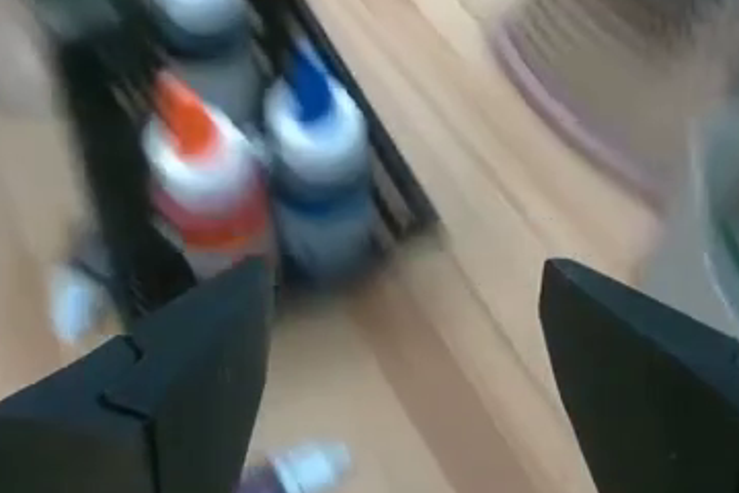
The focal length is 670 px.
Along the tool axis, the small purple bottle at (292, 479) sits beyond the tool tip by 8cm.
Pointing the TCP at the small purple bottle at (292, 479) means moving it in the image down.
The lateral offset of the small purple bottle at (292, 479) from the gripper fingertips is 3cm left.
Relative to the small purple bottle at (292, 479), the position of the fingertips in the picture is higher.
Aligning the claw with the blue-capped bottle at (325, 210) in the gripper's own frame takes 2cm left and 4cm down.
